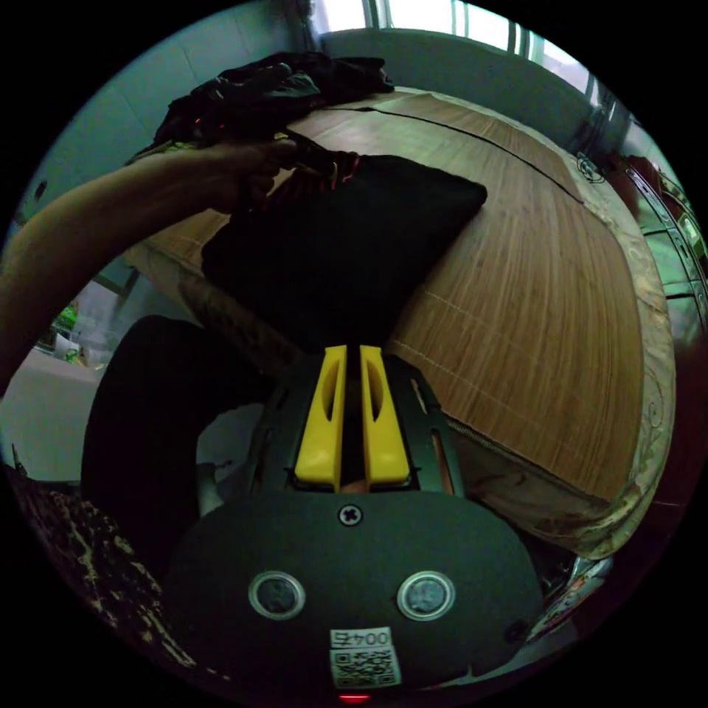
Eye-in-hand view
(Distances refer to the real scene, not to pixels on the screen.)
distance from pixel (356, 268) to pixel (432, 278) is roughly 77 millimeters
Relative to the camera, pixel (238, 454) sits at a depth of 516 millimeters.
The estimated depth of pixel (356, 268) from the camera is 168 millimeters.
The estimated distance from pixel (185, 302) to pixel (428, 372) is 382 millimeters.
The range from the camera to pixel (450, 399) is 159 millimeters.
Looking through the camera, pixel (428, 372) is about 165 millimeters away.
